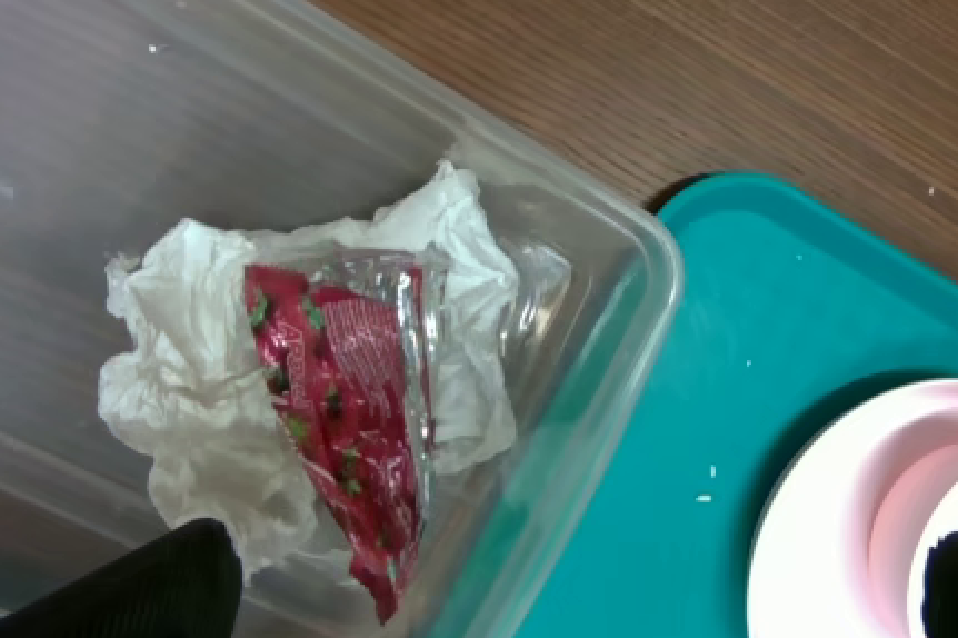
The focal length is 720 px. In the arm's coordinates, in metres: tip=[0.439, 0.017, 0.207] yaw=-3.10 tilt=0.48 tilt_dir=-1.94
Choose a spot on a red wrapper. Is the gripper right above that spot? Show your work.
Red wrapper: pixel (343, 316)
Going straight down, the gripper lands at: (484, 383)
Gap right in the image ≈ -0.048 m
Gap up in the image ≈ 0.026 m
Image right, in the arm's axes = (cos(yaw), sin(yaw)) = (cos(-3.10), sin(-3.10)) = (-0.999, -0.042)
Image up, in the arm's axes = (-sin(yaw), cos(yaw)) = (0.042, -0.999)
Move = gap right × image right + gap up × image up = -0.048 × (-0.999, -0.042) + 0.026 × (0.042, -0.999) = (0.049, -0.024) m
Goal = tip + move = (0.439, 0.017) + (0.049, -0.024) = (0.488, -0.007) m
Distance to move = √(0.049² + (-0.024)²) = 0.055 m
Lined up (within 0.02 m)? 0.055 ≥ 0.02, so no
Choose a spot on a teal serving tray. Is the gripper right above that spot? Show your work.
Teal serving tray: pixel (821, 321)
Going straight down, the gripper lands at: (484, 383)
Gap right in the image ≈ 0.154 m
Gap up in the image ≈ 0.023 m
Image right, in the arm's axes = (cos(yaw), sin(yaw)) = (cos(-3.10), sin(-3.10)) = (-0.999, -0.042)
Image up, in the arm's axes = (-sin(yaw), cos(yaw)) = (0.042, -0.999)
Move = gap right × image right + gap up × image up = 0.154 × (-0.999, -0.042) + 0.023 × (0.042, -0.999) = (-0.153, -0.029) m
Goal = tip + move = (0.439, 0.017) + (-0.153, -0.029) = (0.286, -0.012) m
Distance to move = √((-0.153)² + (-0.029)²) = 0.156 m
Lined up (within 0.02 m)? 0.156 ≥ 0.02, so no
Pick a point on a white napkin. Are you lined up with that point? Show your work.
White napkin: pixel (185, 403)
Going straight down, the gripper lands at: (484, 383)
Gap right in the image ≈ -0.102 m
Gap up in the image ≈ -0.006 m
Image right, in the arm's axes = (cos(yaw), sin(yaw)) = (cos(-3.10), sin(-3.10)) = (-0.999, -0.042)
Image up, in the arm's axes = (-sin(yaw), cos(yaw)) = (0.042, -0.999)
Move = gap right × image right + gap up × image up = -0.102 × (-0.999, -0.042) + (-0.006) × (0.042, -0.999) = (0.102, 0.010) m
Goal = tip + move = (0.439, 0.017) + (0.102, 0.010) = (0.541, 0.027) m
Distance to move = √(0.102² + 0.010²) = 0.102 m
Lined up (within 0.02 m)? 0.102 ≥ 0.02, so no
